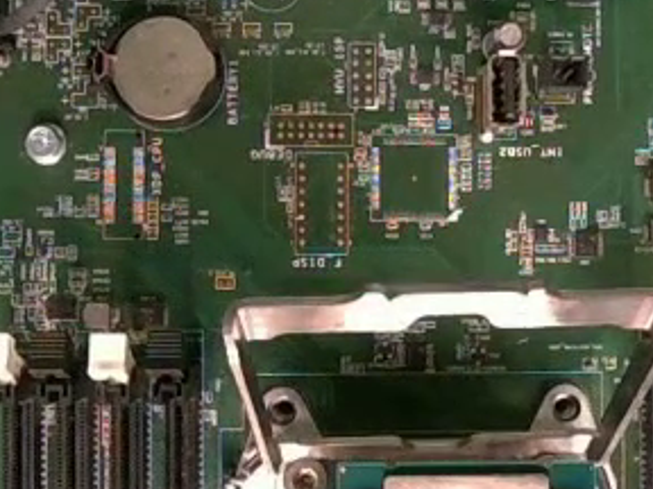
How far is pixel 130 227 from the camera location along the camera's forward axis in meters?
0.181

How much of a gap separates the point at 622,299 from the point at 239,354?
75mm

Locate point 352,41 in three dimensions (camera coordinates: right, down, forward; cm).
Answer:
(0.5, -4.1, 18.0)

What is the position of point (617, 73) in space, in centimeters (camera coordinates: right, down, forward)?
(5.9, -3.5, 17.7)

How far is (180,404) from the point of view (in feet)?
0.579

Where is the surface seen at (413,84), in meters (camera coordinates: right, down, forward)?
(0.018, -0.032, 0.179)

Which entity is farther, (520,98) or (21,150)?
(21,150)

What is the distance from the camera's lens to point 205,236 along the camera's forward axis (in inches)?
7.09

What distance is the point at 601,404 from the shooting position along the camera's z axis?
17.5 cm

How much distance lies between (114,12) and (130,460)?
0.088 m

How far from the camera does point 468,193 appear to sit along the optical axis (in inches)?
6.99

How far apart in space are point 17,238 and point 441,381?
88 millimetres

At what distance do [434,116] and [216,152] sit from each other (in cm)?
4.4

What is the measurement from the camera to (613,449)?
0.546 ft

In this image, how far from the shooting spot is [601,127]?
0.579 ft

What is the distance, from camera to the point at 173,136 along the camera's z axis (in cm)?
18.1

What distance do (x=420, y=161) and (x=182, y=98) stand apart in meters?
0.048

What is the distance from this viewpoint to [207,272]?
0.590ft

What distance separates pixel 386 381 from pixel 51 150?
8.0 cm
